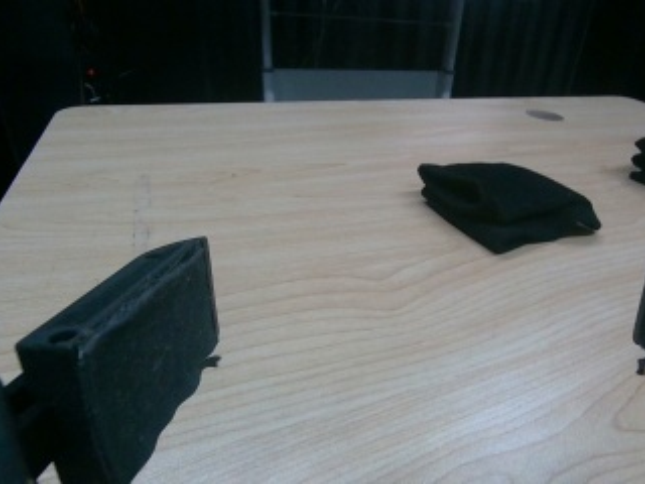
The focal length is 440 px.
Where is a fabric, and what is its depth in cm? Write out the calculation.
Location: (508, 206)
Edges: (435, 209), (590, 203)
Size in pixels = sqrt((590 - 435)^2 + (209 - 203)^2) = 155 px
True size ≈ 10.7 cm
Depth = focal length * true size / size in pixels = 440 * 10.7 / 155 = 30.4 cm
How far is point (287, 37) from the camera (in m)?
1.596
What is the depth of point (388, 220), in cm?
29.9
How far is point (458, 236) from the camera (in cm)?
28.8
